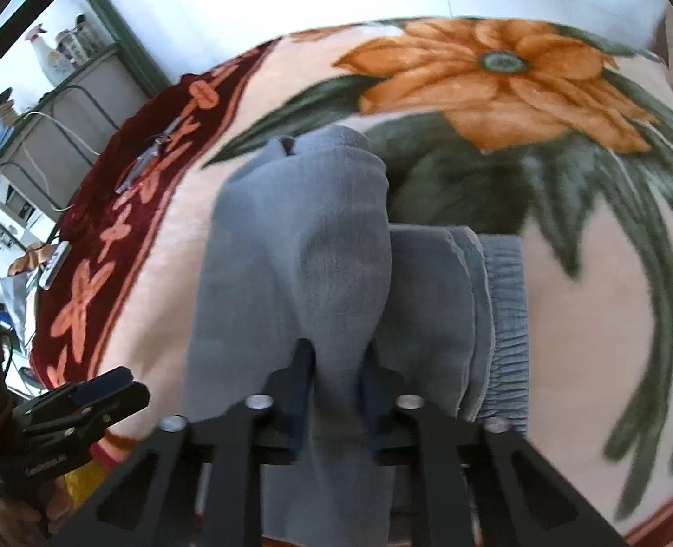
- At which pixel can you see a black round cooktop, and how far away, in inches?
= no black round cooktop visible
